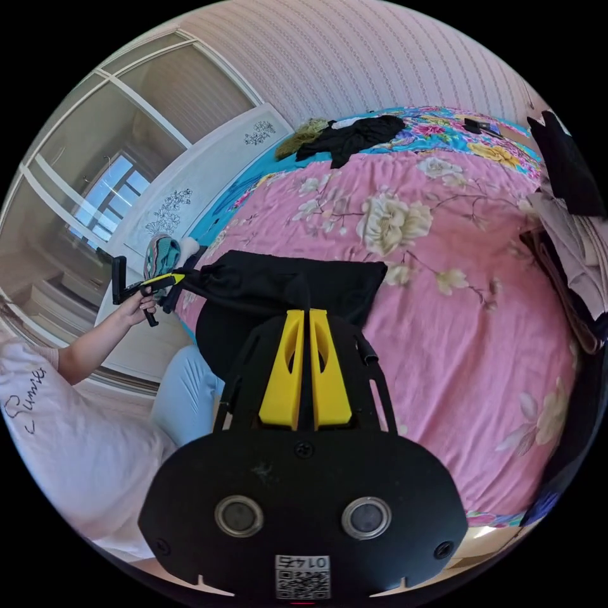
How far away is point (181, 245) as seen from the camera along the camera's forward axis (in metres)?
0.654

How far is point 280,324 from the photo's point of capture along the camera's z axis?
0.330 ft

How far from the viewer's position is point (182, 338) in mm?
1359

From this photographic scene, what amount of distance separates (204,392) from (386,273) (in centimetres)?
57.8

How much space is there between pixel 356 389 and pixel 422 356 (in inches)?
7.36

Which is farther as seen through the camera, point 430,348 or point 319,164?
point 319,164

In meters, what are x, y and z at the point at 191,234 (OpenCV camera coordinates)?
(-0.786, -0.526, 1.018)

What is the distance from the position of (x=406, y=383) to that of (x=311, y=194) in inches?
22.61

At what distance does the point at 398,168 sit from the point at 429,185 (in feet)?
0.402

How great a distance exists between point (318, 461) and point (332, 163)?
788mm

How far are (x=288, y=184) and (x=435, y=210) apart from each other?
21.96 inches

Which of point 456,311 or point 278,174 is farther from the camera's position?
point 278,174

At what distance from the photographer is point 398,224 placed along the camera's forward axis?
307mm

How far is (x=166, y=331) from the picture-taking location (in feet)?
4.022

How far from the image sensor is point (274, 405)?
6.2 centimetres

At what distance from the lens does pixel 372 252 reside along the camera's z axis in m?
0.313

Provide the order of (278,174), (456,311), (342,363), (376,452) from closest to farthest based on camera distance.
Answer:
(376,452) → (342,363) → (456,311) → (278,174)

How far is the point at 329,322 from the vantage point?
0.104m

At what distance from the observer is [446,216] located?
10.05 inches

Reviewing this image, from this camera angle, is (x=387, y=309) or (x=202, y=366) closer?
(x=387, y=309)

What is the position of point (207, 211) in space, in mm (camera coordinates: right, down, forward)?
(-723, -735, 1078)

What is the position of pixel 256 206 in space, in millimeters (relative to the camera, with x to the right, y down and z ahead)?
(-202, -432, 651)

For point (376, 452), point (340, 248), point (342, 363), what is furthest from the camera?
point (340, 248)
